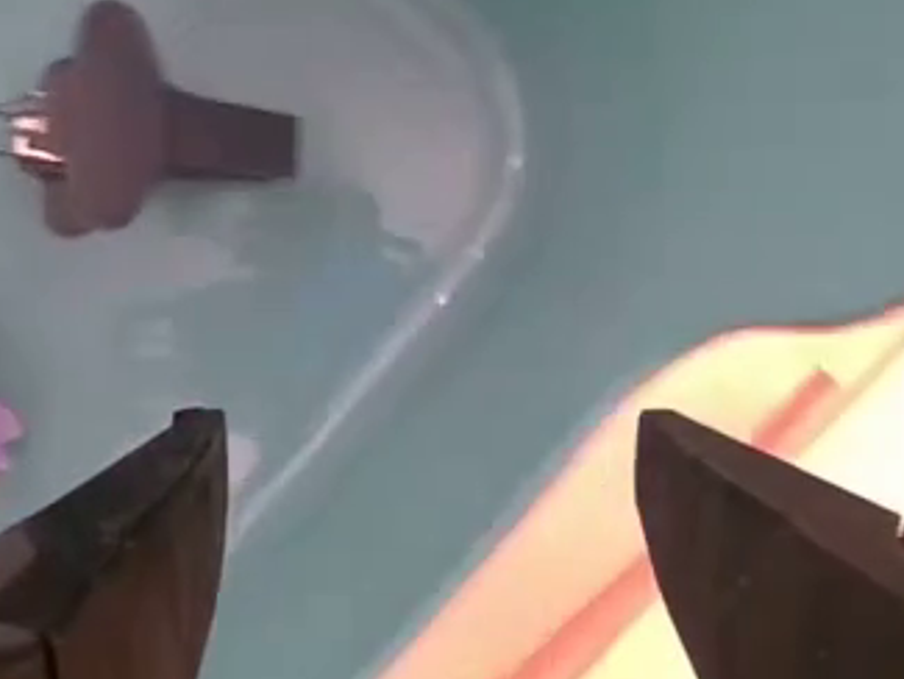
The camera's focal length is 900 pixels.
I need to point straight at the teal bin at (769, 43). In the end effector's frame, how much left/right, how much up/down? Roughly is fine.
0.04 metres right / 0.05 metres up
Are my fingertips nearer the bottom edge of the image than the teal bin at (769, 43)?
Yes
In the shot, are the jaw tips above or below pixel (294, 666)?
Above
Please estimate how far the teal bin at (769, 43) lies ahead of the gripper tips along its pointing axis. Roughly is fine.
0.02 metres
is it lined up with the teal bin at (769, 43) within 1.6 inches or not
No
